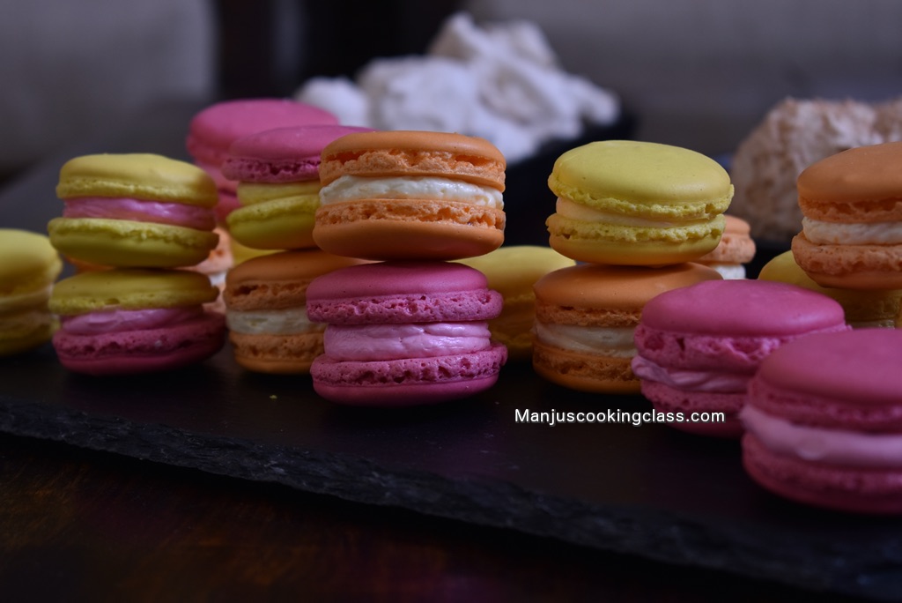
| the macaron stack at (410,269) end-to-end length | 64 millimetres. |
| the orange macaron at (410,196) longest visible dimension | 43 millimetres. |
| grip width for the macaron at (720,343) | 43 millimetres. |
| length of the macaron shell at (742,310) | 43 millimetres. |
| distance camera to the orange macaron at (410,196) | 337 millimetres. |
| width of the yellow macaron at (638,203) | 41 millimetres. |
| breadth of the macaron stack at (410,269) | 40 millimetres. |
| range to the yellow macaron at (638,203) | 338 millimetres. |
